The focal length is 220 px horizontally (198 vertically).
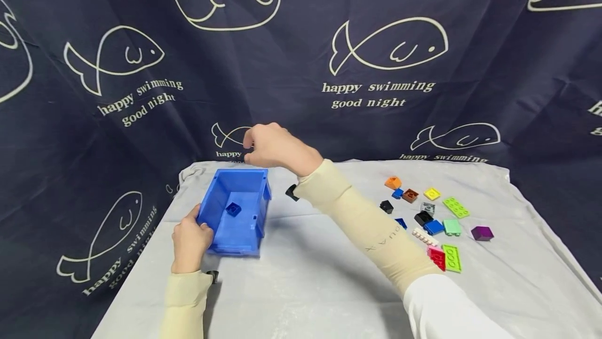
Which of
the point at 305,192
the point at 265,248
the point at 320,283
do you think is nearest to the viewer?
the point at 305,192

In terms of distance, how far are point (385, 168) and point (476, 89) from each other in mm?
305

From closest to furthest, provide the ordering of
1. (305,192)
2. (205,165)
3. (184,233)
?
(305,192) < (184,233) < (205,165)

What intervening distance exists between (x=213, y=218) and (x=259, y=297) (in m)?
0.253

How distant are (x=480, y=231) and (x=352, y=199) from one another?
45.2 cm

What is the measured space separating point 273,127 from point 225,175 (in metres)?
0.359

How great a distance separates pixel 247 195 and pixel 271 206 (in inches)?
3.28

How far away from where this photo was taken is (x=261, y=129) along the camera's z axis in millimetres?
360

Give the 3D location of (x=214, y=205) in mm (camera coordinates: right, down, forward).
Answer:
(-228, 114, 621)

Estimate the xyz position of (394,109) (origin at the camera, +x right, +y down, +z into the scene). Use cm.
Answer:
(25.7, -17.3, 57.8)

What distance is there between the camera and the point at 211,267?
55.1 centimetres

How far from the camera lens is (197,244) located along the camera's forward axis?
0.441m

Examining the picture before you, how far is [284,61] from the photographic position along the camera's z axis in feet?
1.601

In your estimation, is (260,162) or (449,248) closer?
(260,162)

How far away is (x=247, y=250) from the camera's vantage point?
0.524 m

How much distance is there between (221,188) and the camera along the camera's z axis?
0.659 meters

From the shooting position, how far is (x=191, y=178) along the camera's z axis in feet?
2.515

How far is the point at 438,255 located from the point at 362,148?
0.390 metres

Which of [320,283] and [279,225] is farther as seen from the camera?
[279,225]

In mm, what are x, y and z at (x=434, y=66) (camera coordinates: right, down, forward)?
(300, -247, 477)

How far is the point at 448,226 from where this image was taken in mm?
572

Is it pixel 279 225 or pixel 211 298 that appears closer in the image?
pixel 211 298

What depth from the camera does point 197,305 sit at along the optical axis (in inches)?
16.10
